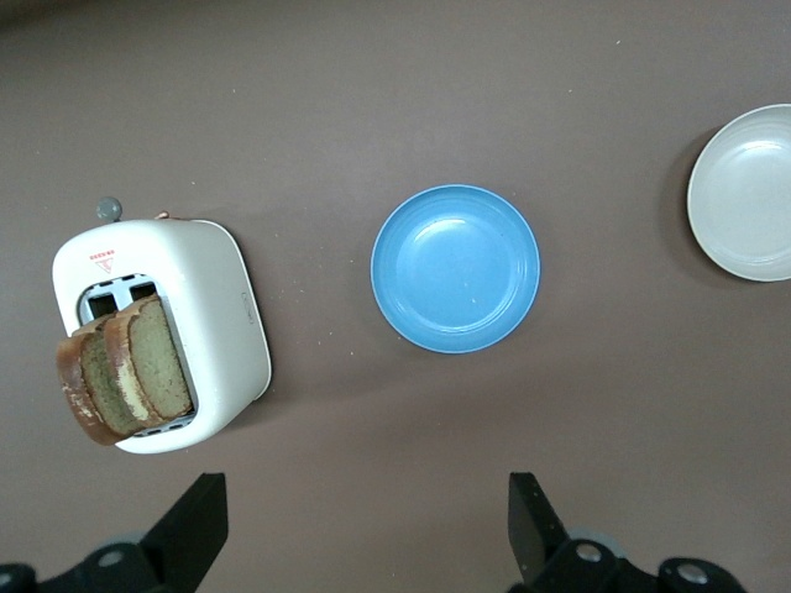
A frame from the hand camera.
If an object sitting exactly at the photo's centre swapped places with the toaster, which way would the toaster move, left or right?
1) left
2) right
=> 2
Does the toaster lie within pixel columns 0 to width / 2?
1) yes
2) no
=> 1
